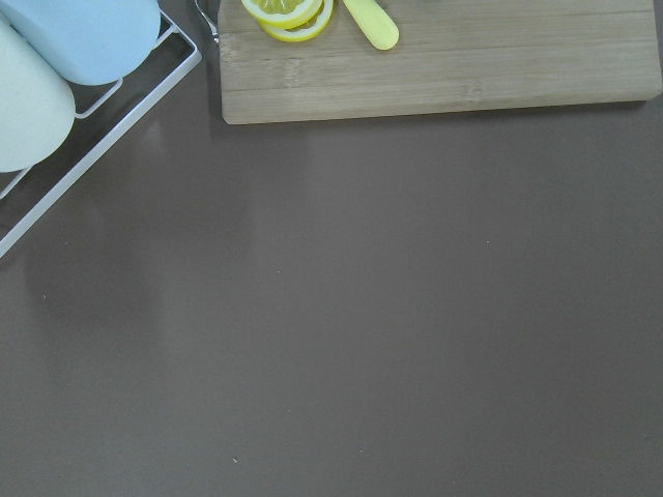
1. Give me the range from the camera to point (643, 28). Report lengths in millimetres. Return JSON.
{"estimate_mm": 360}
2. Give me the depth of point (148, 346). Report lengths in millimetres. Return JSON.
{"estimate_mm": 361}
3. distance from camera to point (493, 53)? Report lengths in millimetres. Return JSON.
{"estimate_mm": 358}
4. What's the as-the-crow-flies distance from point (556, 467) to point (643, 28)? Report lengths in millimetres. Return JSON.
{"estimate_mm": 337}
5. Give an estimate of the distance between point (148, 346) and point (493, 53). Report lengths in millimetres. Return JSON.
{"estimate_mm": 339}
